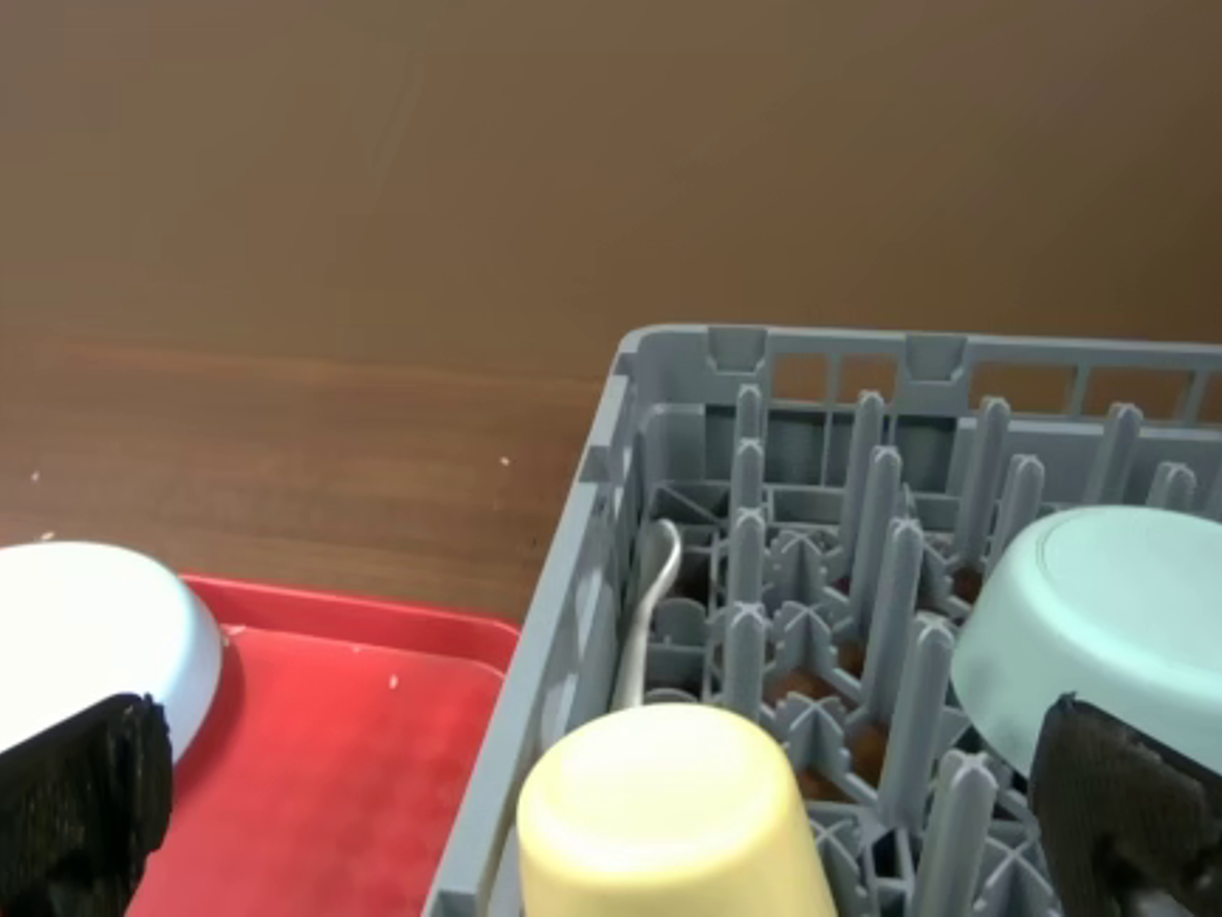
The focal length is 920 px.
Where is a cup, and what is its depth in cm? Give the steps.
Location: (667, 833)
Opposite edges: (517, 809), (802, 809)
Apparent size = 802 - 517 = 285 px
Physical size: about 5.6 cm
Depth = focal length * physical size / apparent size = 920 * 5.6 / 285 = 18.1 cm
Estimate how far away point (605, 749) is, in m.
0.20
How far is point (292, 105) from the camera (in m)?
0.62
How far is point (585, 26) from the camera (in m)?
0.56
